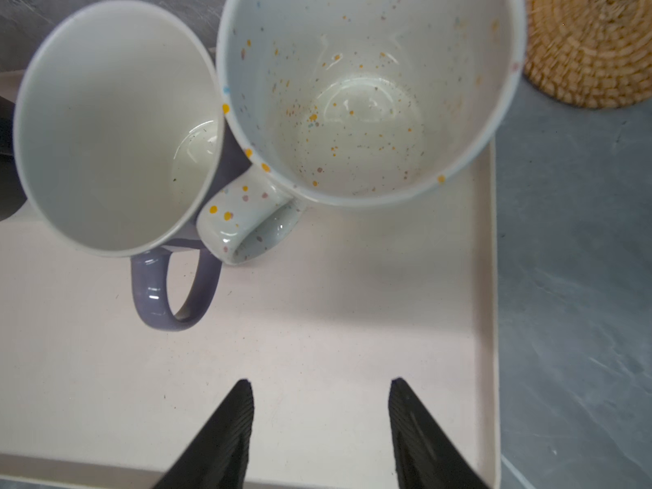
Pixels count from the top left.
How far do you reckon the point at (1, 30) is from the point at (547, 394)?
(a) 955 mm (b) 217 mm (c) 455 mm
(c)
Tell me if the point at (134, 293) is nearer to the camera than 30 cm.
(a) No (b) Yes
(b)
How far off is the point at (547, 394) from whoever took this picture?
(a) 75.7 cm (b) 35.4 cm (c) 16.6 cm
(c)
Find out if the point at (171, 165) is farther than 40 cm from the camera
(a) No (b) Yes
(a)
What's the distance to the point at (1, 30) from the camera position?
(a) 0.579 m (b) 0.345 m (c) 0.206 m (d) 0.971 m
(c)
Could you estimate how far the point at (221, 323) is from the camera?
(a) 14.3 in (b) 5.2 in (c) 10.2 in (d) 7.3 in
(d)
